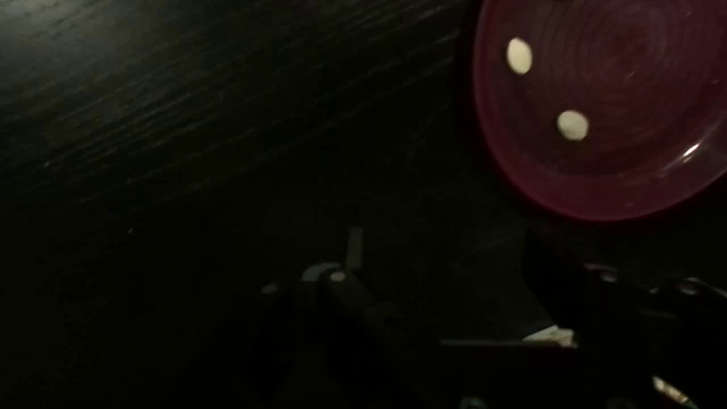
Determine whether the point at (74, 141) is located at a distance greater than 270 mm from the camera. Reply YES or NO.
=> NO.
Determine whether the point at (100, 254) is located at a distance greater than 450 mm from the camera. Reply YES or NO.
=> NO.
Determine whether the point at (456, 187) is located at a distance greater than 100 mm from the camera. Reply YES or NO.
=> YES.
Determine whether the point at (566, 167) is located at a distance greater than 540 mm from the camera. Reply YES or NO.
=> NO.
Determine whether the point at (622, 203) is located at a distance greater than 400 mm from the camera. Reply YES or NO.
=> NO.
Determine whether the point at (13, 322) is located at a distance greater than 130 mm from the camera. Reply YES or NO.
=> YES.
